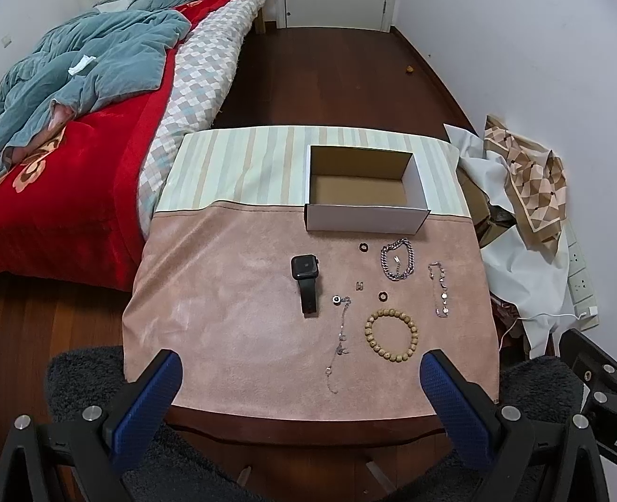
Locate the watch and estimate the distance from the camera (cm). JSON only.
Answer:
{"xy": [305, 279], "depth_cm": 36.8}

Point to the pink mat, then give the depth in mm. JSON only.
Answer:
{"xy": [227, 315], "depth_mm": 388}

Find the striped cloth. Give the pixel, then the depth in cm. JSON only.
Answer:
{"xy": [241, 173], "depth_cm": 50.7}

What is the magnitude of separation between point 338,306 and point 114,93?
75.6 cm

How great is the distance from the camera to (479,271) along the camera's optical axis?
0.427m

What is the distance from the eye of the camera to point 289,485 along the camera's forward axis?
0.603 m

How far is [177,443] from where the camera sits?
273 millimetres

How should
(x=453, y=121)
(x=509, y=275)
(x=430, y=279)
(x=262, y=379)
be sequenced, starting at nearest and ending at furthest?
1. (x=262, y=379)
2. (x=430, y=279)
3. (x=509, y=275)
4. (x=453, y=121)

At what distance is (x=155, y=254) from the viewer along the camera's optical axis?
1.395ft

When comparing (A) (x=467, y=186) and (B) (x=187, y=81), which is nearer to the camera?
(B) (x=187, y=81)

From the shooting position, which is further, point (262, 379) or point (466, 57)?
point (466, 57)

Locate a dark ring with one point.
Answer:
[362,247]

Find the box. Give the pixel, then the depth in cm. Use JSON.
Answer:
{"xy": [366, 219], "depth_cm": 42.2}

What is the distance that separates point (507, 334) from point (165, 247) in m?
1.041

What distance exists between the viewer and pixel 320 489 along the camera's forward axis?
1.966 ft

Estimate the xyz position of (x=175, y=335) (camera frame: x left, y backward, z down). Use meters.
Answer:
(0.190, -0.370, 0.119)

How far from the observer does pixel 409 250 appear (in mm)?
440

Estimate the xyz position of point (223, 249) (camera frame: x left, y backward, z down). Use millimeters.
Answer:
(131, -435, -4)

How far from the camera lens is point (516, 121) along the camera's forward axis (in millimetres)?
847

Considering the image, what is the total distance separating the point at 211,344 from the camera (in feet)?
1.207

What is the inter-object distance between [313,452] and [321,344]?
50.7 centimetres

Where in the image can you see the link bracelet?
(397, 259)

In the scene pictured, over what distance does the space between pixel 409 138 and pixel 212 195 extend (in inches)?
16.48
